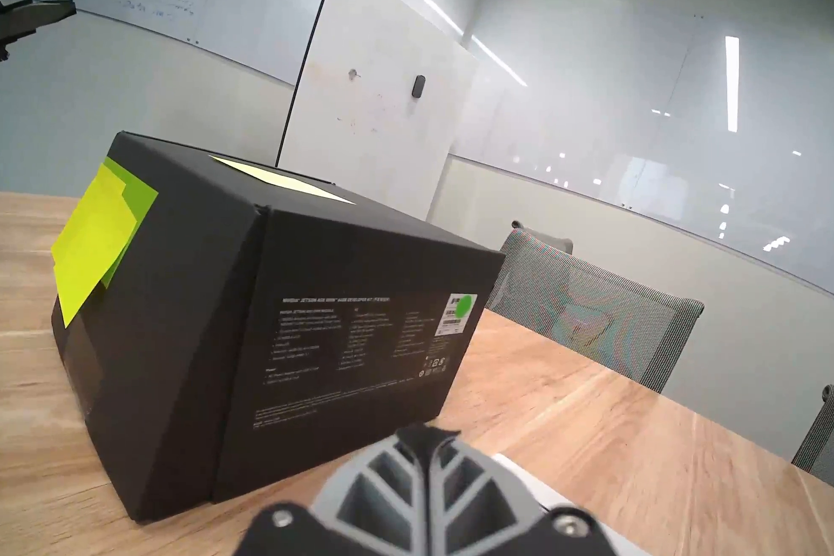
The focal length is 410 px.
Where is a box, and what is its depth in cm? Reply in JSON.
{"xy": [270, 328], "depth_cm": 17.7}
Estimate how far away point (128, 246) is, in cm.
20.6
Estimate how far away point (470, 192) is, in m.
2.824
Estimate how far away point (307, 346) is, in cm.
19.9
